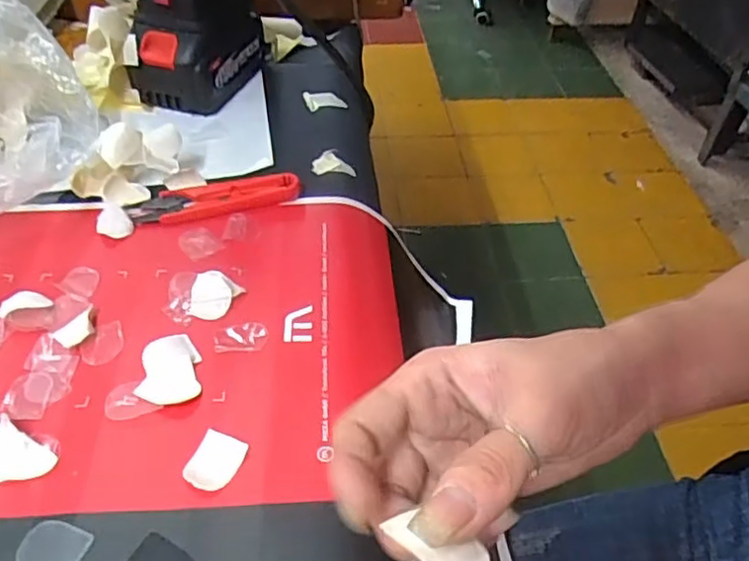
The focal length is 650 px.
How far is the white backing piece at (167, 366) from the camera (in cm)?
35.0
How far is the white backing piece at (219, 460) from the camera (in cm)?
31.2
